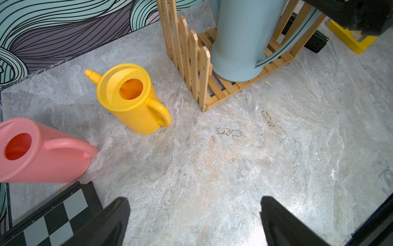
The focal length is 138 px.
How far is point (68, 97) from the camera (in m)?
0.374
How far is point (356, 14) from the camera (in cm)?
15.4
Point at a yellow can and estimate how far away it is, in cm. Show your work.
Pixel: (131, 106)
Edge pixels: (107, 109), (151, 85)
Size in the image = sqrt((151 - 107)**2 + (109 - 85)**2) = 50 px
Physical size ~ 8.1 cm
Depth = focal length * physical size / size in the image = 138 * 8.1 / 50 = 22.4 cm
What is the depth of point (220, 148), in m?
0.316
